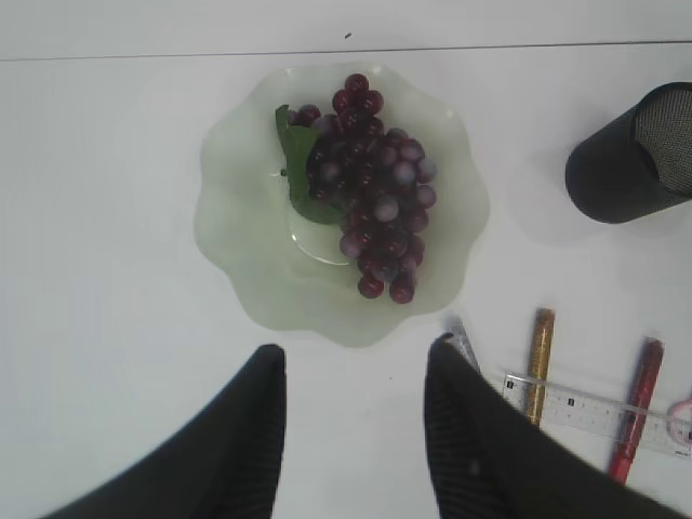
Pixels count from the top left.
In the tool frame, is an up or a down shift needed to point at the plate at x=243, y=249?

You'd move down.

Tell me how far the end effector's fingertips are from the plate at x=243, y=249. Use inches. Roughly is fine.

Around 12 inches to the plate at x=243, y=249.

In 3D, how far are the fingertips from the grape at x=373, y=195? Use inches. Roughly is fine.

That's about 10 inches.

